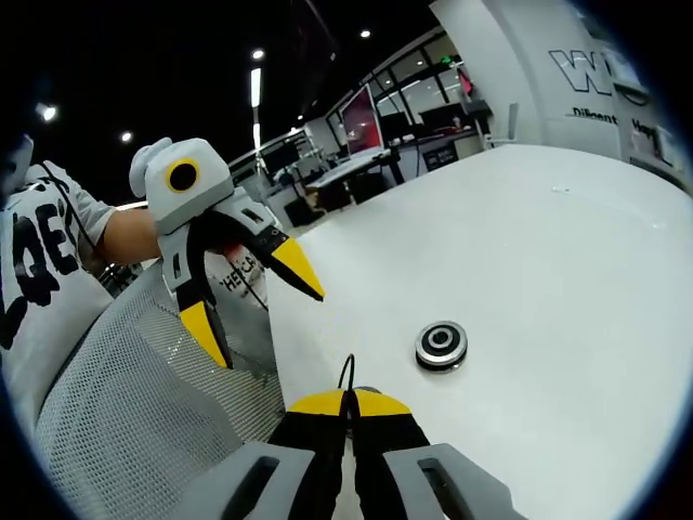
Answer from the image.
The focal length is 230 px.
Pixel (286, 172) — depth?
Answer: 3.250m
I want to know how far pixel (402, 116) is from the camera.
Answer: 2.046m
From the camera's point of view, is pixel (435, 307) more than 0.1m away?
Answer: yes
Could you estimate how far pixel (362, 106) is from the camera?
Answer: 0.602m
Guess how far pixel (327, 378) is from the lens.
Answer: 0.200m
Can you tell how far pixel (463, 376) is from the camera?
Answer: 0.148m
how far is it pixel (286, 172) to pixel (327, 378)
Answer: 3.629m
